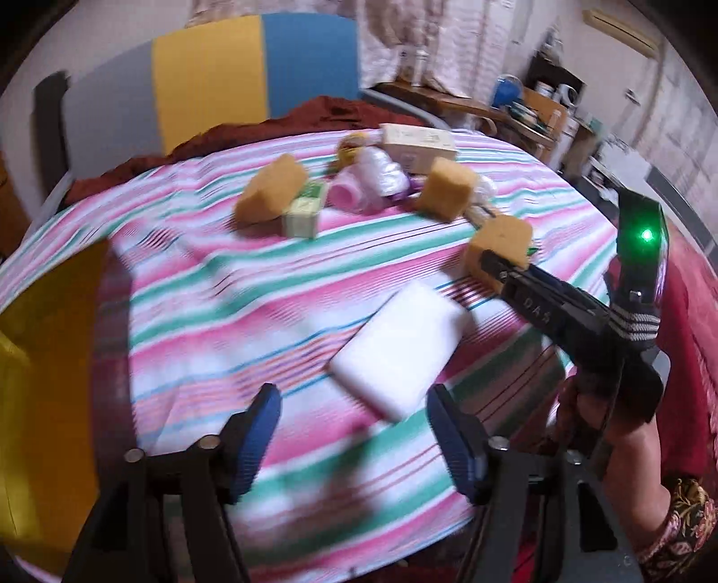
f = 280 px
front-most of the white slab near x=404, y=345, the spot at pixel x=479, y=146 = the white slab near x=404, y=345
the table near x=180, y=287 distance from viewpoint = 20.8 centimetres
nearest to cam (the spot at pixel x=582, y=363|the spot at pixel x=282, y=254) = the spot at pixel x=582, y=363
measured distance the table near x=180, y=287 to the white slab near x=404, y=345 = 19.3 centimetres
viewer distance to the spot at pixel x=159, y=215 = 26.3 centimetres
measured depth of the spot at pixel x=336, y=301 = 21.1 centimetres
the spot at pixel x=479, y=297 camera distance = 23.4 centimetres
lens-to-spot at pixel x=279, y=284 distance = 21.2 centimetres
